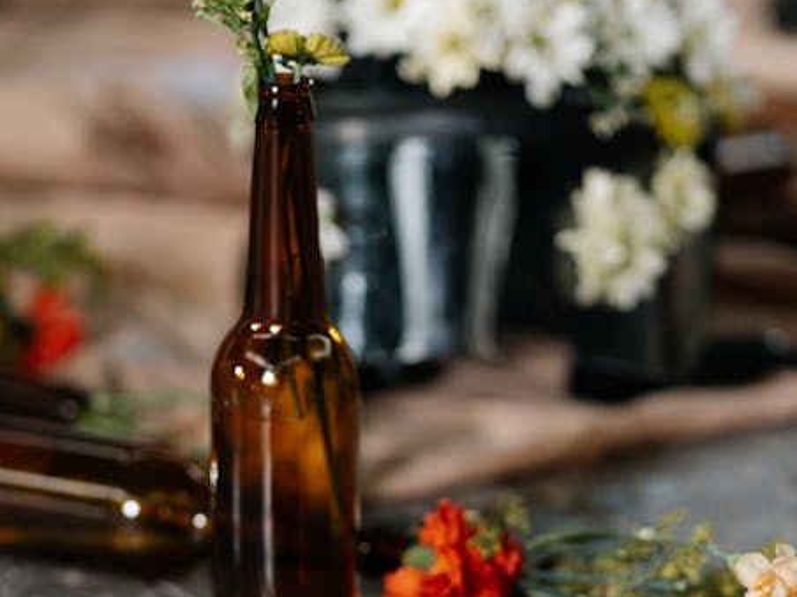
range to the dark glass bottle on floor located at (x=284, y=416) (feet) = 3.9
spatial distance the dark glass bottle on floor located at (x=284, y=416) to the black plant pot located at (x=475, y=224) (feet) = 1.4
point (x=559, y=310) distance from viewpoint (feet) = 5.4
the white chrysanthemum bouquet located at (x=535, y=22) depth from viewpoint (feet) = 5.0
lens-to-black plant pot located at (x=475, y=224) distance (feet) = 5.2
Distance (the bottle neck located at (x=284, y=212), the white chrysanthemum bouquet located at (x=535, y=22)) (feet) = 1.3
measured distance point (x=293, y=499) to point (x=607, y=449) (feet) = 1.3
